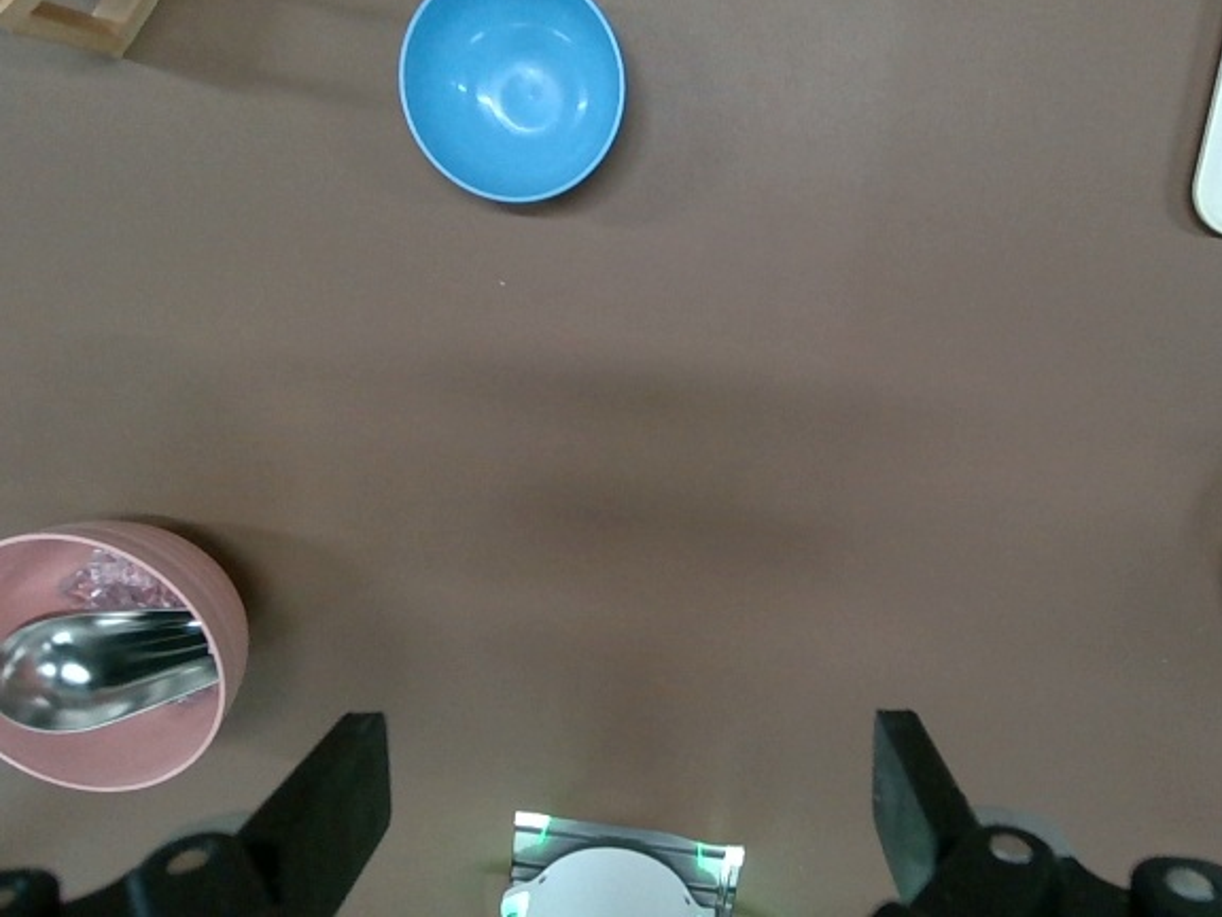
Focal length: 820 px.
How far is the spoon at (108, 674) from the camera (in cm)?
60.8
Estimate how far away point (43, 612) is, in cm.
61.1
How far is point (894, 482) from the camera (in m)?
0.595
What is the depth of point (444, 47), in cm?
49.8
